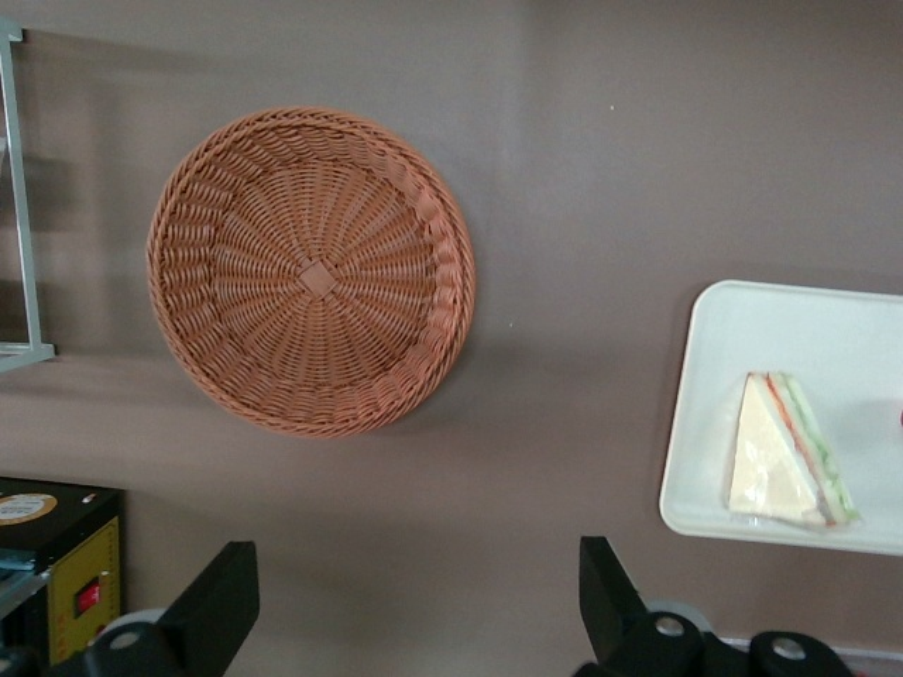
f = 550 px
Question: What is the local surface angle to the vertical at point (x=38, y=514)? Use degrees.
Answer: roughly 0°

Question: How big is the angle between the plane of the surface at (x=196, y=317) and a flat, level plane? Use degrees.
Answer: roughly 60°

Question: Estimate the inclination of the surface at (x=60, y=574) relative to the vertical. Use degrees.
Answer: roughly 3°

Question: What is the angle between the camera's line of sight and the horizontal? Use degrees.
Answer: roughly 80°

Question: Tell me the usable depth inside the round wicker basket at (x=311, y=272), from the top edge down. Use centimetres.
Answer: roughly 4.5 cm

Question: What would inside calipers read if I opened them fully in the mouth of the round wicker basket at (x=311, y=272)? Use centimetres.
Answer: roughly 27.5 cm

